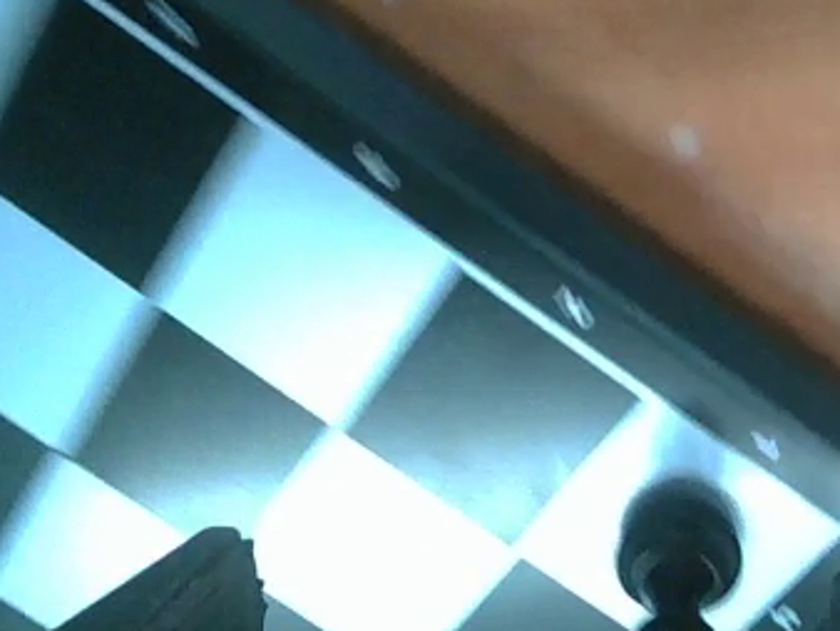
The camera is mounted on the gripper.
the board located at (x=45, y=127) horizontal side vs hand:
Left.
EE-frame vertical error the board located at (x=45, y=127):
0.030 m up.
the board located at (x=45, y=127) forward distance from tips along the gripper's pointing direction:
0.054 m.
